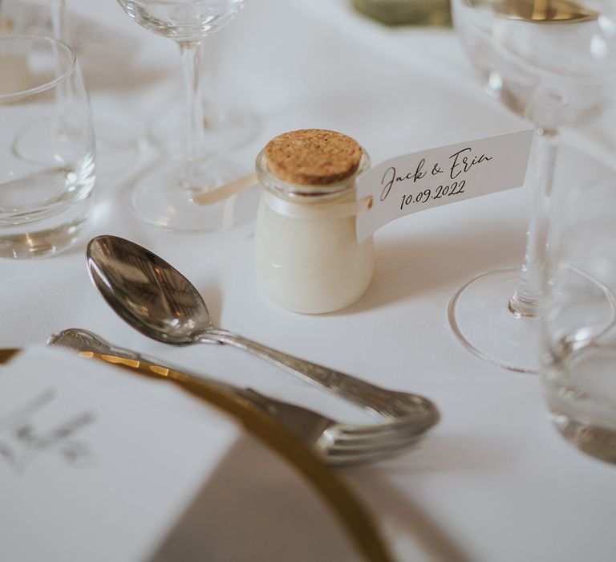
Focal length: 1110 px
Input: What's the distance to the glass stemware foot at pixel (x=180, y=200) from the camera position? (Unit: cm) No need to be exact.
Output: 61 centimeters
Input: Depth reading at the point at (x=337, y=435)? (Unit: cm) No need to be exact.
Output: 43 centimeters
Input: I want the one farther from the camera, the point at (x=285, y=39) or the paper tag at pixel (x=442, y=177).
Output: the point at (x=285, y=39)
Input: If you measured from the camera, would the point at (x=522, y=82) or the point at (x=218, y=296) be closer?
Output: the point at (x=522, y=82)
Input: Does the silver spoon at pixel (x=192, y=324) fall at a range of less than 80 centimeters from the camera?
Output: yes
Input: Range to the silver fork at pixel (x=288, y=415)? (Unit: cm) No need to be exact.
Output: 45 centimeters
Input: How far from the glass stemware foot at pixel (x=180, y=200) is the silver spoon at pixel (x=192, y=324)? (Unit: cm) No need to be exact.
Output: 12 centimeters
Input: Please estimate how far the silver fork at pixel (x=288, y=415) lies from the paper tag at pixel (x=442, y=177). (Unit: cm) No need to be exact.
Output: 15 centimeters
